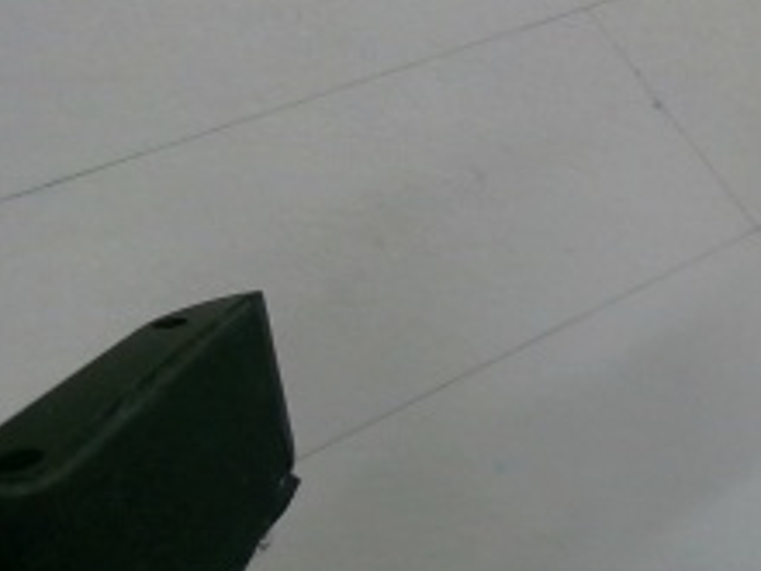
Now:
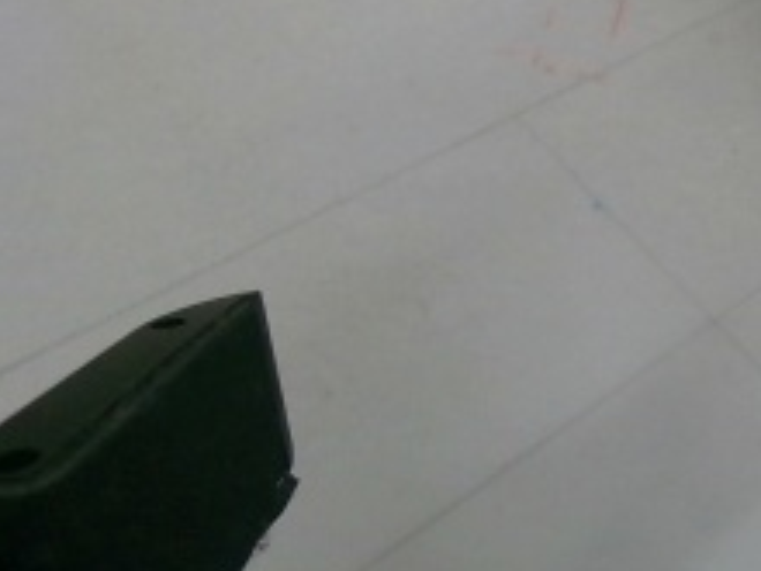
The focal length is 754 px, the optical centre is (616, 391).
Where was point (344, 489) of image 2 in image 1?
[387, 333]
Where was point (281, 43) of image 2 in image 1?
out of view
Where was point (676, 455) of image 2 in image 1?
[707, 347]
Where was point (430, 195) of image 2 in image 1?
[496, 72]
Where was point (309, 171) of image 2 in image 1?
[380, 32]
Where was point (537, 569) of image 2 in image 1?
[564, 432]
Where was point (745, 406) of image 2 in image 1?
out of view
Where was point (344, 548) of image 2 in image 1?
[382, 387]
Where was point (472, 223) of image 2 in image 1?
[534, 104]
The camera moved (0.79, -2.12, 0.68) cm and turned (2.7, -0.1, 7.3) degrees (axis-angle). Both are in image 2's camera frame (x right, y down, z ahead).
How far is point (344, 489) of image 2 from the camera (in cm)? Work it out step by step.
Same point in image 1: (387, 333)
Lens distortion: small
Corrected for the turn = (387, 333) rotated by (-2.7, 0.1, -7.3) degrees = (386, 398)
Disparity in y = 398 − 489 = -91 px
Pixels from centre = 398 − 391 = 7 px
Depth = (focal length × move down − pixels from centre × move ahead) ÷ disparity = (754 × (-2.12) − 7 × 0.68) ÷ (-91) = (-1598.48 − 4.76) ÷ (-91) = -1603.24 ÷ (-91) = 17.6 cm
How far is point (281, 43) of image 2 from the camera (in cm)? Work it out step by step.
Same point in image 1: out of view, so can't triangulate
Depth ≈ 23.7 cm
